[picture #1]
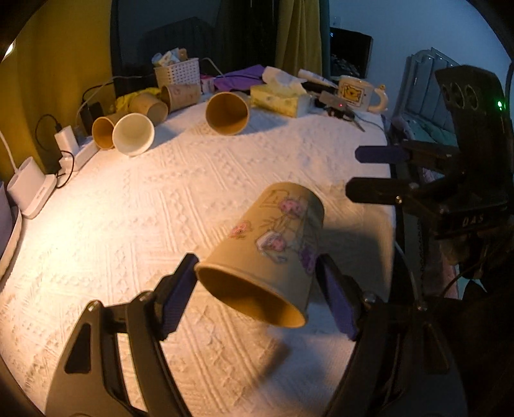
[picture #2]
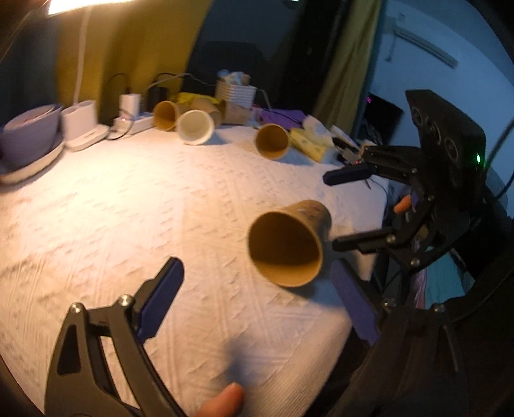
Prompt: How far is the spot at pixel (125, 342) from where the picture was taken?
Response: Roughly 0.044 metres.

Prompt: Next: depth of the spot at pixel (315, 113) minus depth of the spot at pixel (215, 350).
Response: Roughly 0.964 metres.

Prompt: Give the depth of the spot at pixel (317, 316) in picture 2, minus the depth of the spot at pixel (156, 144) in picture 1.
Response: -0.136 metres.

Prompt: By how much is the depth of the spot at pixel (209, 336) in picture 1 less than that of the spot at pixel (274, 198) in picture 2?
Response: 0.176 metres.

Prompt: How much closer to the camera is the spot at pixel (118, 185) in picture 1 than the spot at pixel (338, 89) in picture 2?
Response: 0.743 metres.

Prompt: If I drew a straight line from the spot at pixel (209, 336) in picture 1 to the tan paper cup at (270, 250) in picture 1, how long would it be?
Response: Roughly 0.087 metres.

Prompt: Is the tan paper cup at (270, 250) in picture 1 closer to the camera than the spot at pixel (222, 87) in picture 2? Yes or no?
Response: Yes.

